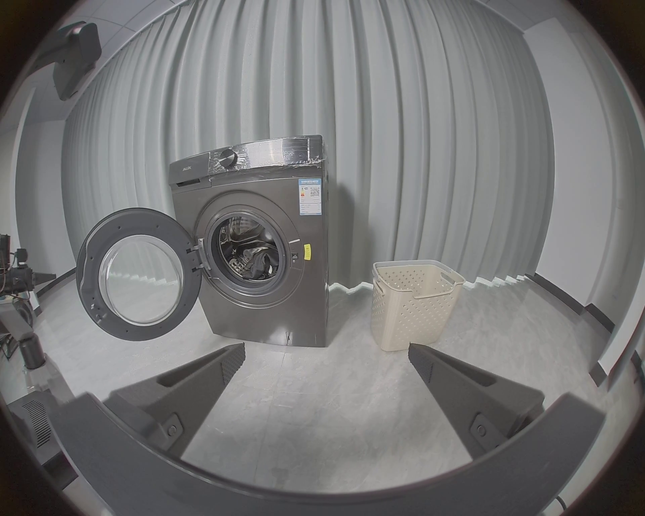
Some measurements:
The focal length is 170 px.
Query: Quick one: the point at [288, 324] nearer the lens than the point at [277, 222]? (Y/N)
Result: N
Query: Given the point at [379, 228] and the point at [311, 287], return the one farther from the camera.
Result: point at [379, 228]
Query: need distance the point at [311, 287] to the point at [359, 406]
[meters] Leave out the unit.
Result: 0.471
Query: Depth of the point at [266, 396] from the viewer (meters)? Leave out the unit.
Result: 0.524
Query: Find the distance between the point at [359, 406] and the camera. [meters] Leave out the unit.
Result: 0.491
Query: How distant is the point at [277, 222] from the point at [307, 277] (meters)? Leave out the unit.
Result: 0.215
Query: How far away from the viewer does the point at [307, 277] sit (meters)? Leave out the unit.
Result: 0.605
Query: What's the straight distance from the point at [288, 324] over to the point at [379, 228] (meters)? Leave out the unit.
Result: 0.796
